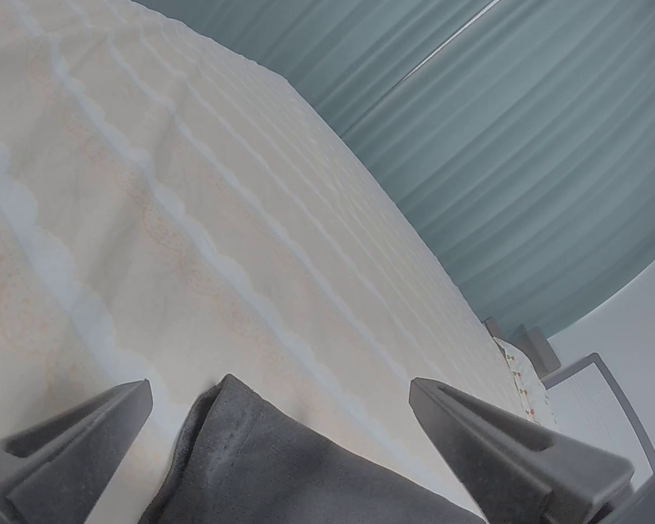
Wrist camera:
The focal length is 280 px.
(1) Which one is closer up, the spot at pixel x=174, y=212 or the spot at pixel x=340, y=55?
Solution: The spot at pixel x=174, y=212.
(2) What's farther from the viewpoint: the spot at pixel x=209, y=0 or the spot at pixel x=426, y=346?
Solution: The spot at pixel x=209, y=0.
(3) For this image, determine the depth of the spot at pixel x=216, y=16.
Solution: 107.3 centimeters.
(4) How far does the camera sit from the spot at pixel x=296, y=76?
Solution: 115.1 centimeters.
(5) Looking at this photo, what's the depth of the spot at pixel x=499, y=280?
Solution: 146.1 centimeters.
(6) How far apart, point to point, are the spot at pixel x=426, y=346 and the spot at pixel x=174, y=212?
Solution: 33.6 centimeters.
